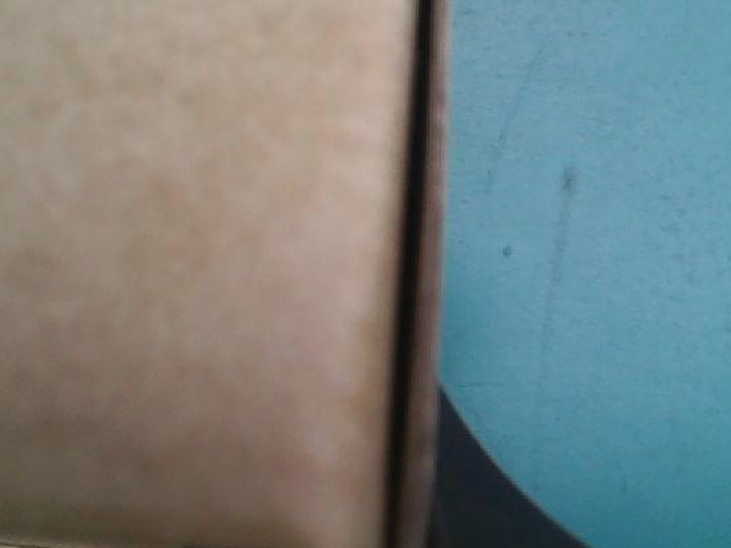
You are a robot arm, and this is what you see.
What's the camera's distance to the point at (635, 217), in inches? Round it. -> 10 in
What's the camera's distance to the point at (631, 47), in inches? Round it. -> 10 in
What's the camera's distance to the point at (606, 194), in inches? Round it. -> 10 in
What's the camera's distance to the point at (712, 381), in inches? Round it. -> 10 in
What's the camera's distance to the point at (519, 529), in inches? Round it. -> 3 in
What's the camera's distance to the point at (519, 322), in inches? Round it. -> 11 in
